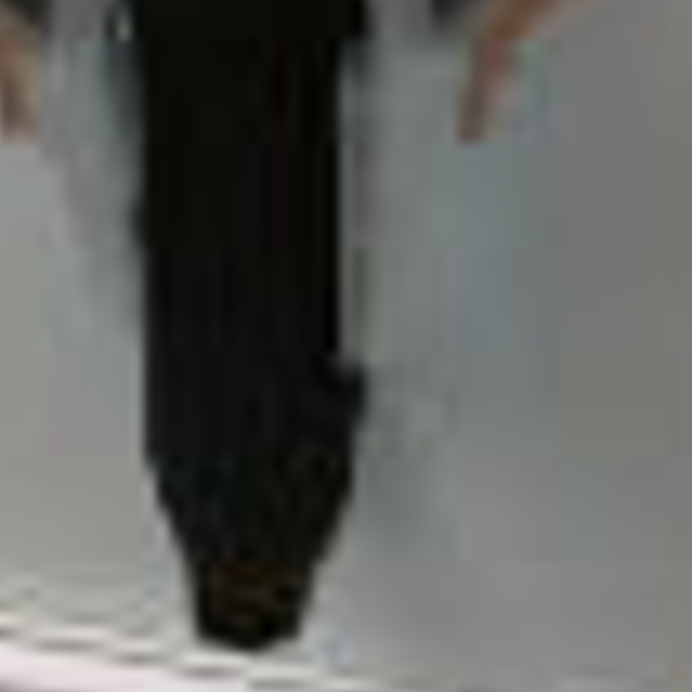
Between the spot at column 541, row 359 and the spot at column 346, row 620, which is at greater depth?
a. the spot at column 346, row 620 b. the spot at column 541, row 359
a. the spot at column 346, row 620
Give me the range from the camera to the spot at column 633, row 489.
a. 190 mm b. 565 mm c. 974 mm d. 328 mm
d. 328 mm
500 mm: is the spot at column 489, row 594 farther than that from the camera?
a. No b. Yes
a. No
